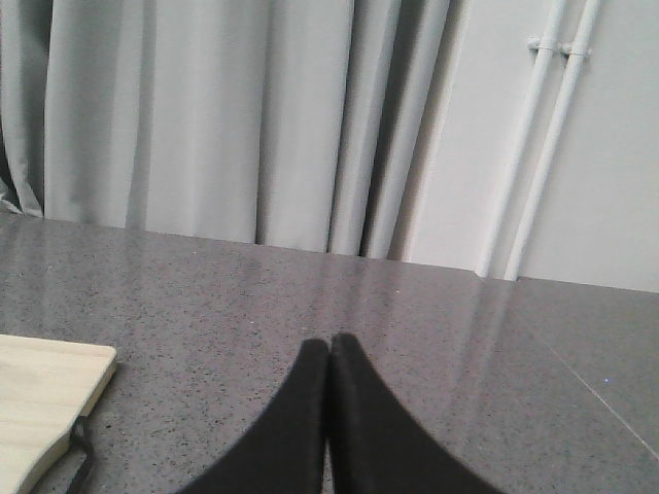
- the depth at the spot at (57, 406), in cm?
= 33.5
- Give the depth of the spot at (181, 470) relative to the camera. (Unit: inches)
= 12.8
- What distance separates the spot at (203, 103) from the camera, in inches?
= 27.0
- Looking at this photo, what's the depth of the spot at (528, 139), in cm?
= 74.7
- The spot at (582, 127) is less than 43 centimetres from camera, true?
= No.
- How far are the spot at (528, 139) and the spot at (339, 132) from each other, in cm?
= 28.0
